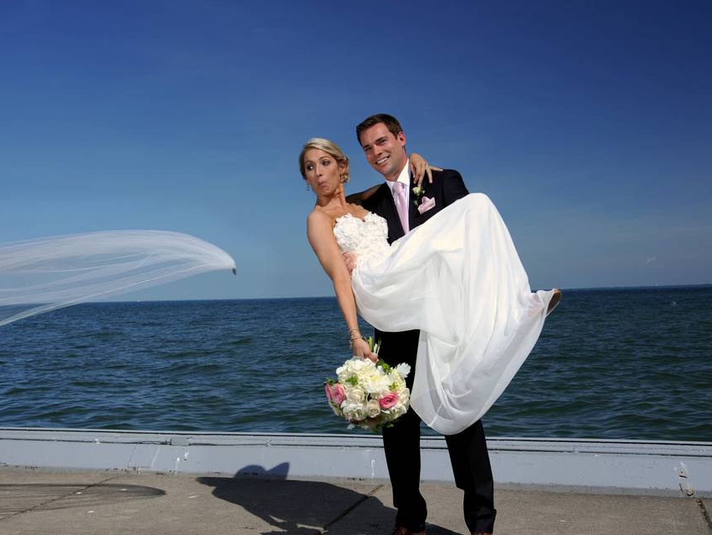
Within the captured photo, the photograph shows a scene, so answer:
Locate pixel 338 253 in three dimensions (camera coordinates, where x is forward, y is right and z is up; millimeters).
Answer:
(3267, -83, 66)

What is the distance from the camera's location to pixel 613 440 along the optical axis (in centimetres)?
414

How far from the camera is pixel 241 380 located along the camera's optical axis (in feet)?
55.3

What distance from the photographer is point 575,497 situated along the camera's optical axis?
3.72m

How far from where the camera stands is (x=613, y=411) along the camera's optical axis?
11.8 m

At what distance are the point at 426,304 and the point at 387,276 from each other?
0.22m

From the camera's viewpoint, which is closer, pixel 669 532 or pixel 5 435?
pixel 669 532

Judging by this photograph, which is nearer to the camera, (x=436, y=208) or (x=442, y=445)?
(x=436, y=208)

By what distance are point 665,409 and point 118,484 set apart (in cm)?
1035

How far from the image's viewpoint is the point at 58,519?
3652 mm

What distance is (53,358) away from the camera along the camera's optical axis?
2381cm

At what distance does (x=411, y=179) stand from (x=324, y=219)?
0.47m

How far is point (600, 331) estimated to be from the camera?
3491cm

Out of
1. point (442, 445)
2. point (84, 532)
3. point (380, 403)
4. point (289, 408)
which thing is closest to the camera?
point (380, 403)

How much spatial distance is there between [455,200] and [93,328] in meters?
49.7

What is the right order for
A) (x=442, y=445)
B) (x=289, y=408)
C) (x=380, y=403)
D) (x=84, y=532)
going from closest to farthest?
(x=380, y=403)
(x=84, y=532)
(x=442, y=445)
(x=289, y=408)

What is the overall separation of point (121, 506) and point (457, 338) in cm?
219

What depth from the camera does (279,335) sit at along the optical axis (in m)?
36.3

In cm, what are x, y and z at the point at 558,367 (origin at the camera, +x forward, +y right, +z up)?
(1843, 542, -267)

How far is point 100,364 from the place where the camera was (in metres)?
21.7

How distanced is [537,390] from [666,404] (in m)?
2.45

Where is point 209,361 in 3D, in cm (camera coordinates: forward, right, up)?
(2237, -476, -306)

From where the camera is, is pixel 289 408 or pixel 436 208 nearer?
pixel 436 208
